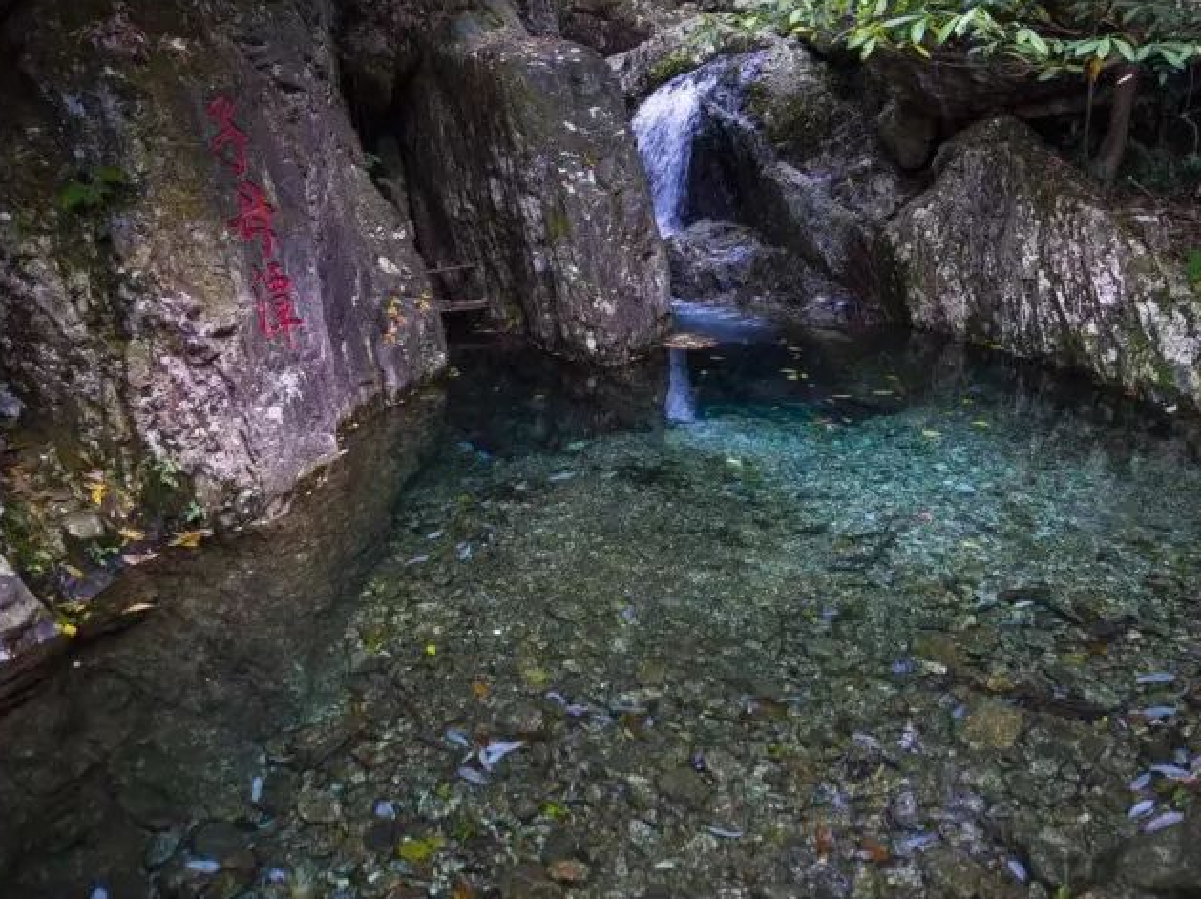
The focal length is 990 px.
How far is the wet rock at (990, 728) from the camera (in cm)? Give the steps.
Opposite edges: (963, 725), (1024, 725)
Actual size: about 28.1 cm
Size in pixels = 1024 - 963 = 61 px
Depth = focal length * actual size / size in pixels = 990 * 28.1 / 61 = 456.0 cm
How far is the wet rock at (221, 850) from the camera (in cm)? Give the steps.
Opposite edges: (191, 843), (250, 843)
Actual size: about 23.0 cm
Size in pixels = 250 - 191 = 59 px
Depth = focal length * actual size / size in pixels = 990 * 23.0 / 59 = 385.9 cm
